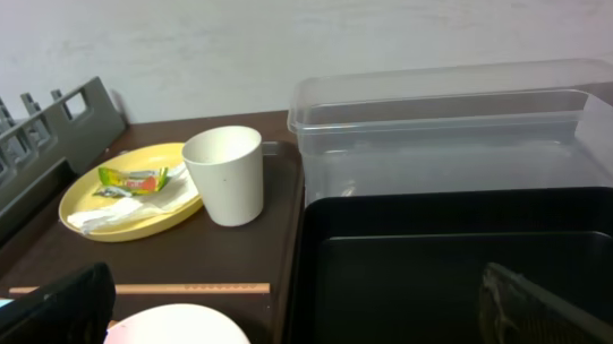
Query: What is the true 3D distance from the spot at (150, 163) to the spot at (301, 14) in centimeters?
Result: 31
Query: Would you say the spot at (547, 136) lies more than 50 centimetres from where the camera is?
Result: no
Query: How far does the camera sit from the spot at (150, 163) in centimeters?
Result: 49
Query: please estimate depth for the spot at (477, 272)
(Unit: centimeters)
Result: 30
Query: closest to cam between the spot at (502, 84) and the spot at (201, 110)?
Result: spot at (502, 84)
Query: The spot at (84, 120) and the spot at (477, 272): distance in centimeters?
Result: 54
